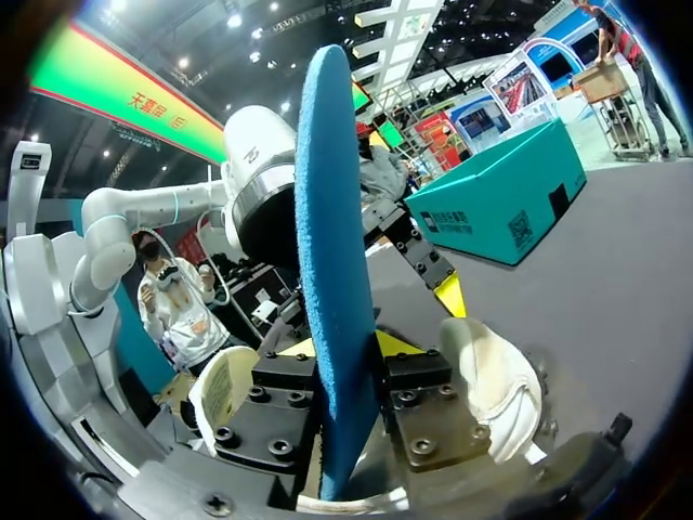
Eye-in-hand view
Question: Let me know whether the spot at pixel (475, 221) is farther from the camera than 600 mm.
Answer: No

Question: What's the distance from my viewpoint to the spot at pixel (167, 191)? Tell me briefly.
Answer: The depth of the spot at pixel (167, 191) is 40.9 cm.

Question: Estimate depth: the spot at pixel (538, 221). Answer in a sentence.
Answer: From the viewpoint of this photo, the spot at pixel (538, 221) is 25.9 cm away.

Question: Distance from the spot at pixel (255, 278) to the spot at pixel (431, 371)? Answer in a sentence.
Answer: The distance separating the spot at pixel (431, 371) and the spot at pixel (255, 278) is roughly 249.8 cm.

